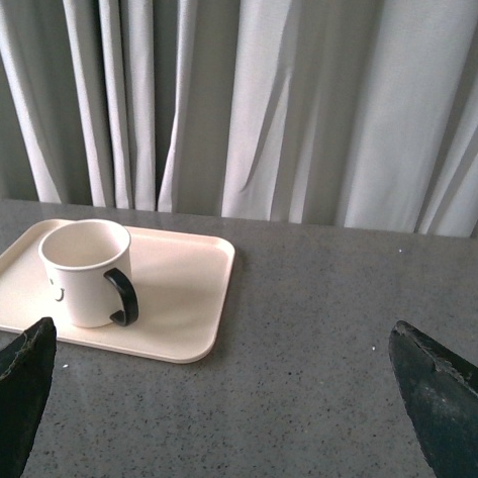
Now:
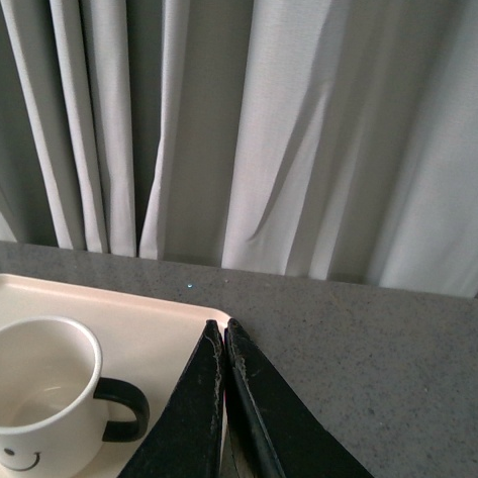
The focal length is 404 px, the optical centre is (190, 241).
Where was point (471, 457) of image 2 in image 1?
[393, 315]
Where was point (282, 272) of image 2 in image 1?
[267, 218]
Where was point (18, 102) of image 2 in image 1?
[69, 91]
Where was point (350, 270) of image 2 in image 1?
[322, 219]
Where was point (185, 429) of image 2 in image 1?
on the gripper
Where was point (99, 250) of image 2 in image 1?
[126, 206]
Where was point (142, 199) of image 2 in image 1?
[161, 165]
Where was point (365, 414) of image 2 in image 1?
[323, 296]
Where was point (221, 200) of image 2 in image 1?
[220, 163]
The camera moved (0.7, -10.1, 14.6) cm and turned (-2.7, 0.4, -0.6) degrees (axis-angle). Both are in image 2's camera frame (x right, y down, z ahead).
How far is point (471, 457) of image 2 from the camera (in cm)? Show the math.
Same point in image 1: (393, 315)
Lens distortion: small
With the camera's turn undone = (393, 315) rotated by (2.7, -0.4, 0.6) degrees = (387, 297)
Parallax in y = 297 - 457 = -160 px
Pixels from centre = 297 - 241 = 56 px
Depth = (focal length * move down - pixels from centre * move ahead) / parallax = (404 * (-10.1) - 56 * 14.6) / (-160) = (-4080.4 - 817.6) / (-160) = -4898 / (-160) = 30.6 cm
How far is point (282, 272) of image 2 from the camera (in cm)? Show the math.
Same point in image 1: (267, 218)
Lens distortion: small
With the camera's turn undone = (267, 218) rotated by (2.7, -0.4, 0.6) degrees = (265, 200)
Parallax in y = 200 - 272 = -72 px
Pixels from centre = 200 - 241 = -41 px
Depth = (focal length * move down - pixels from centre * move ahead) / parallax = (404 * (-10.1) - (-41) * 14.6) / (-72) = (-4080.4 - (-598.6)) / (-72) = -3481.8 / (-72) = 48.4 cm
